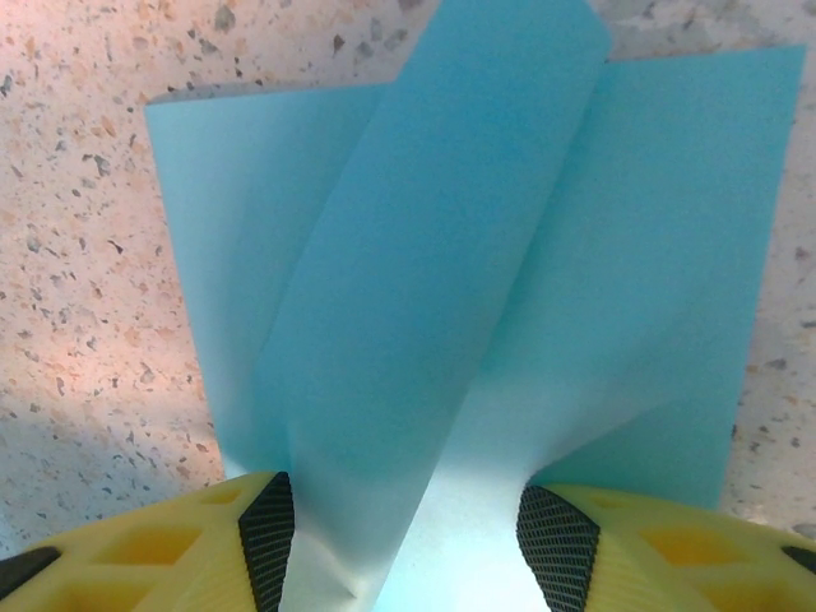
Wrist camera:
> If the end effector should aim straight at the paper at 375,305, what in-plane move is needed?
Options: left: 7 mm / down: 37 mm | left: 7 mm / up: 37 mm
left: 7 mm / up: 37 mm
